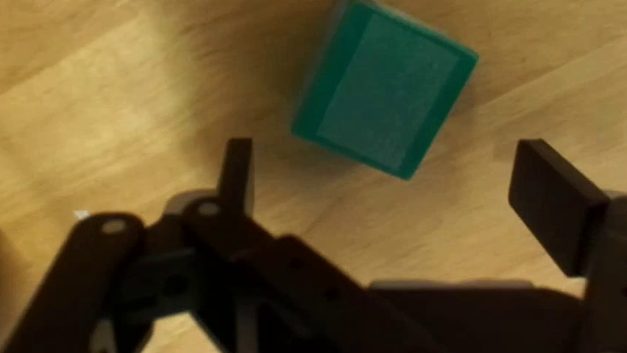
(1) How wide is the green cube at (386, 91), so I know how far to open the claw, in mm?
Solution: ~38 millimetres
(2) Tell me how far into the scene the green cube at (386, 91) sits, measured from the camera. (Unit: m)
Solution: ~0.142 metres
